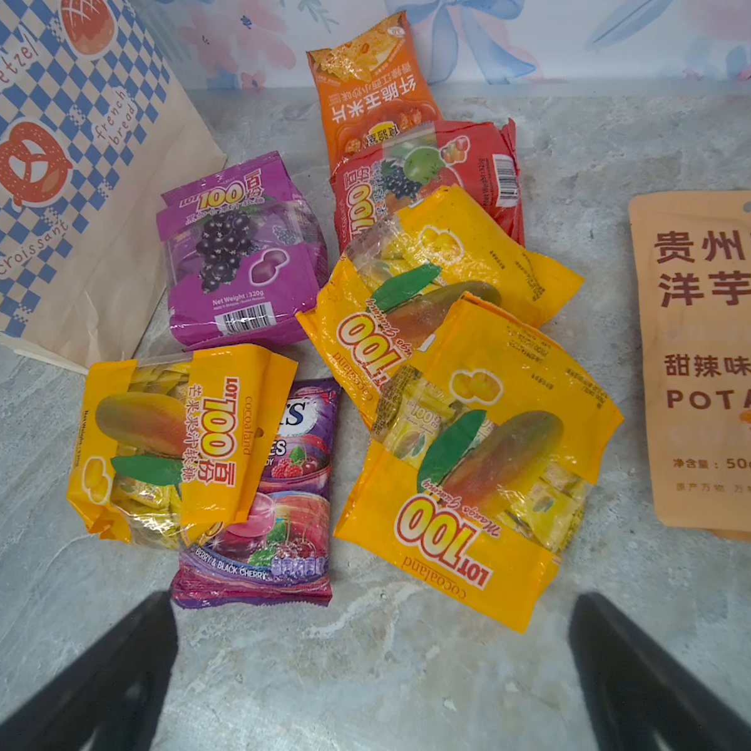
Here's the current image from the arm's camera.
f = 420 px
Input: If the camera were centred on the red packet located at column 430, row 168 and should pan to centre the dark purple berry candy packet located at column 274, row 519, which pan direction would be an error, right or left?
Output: right
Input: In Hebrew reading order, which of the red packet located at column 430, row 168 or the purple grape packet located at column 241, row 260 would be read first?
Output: the red packet
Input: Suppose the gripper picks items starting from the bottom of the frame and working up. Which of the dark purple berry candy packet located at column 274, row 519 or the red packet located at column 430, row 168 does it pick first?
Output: the dark purple berry candy packet
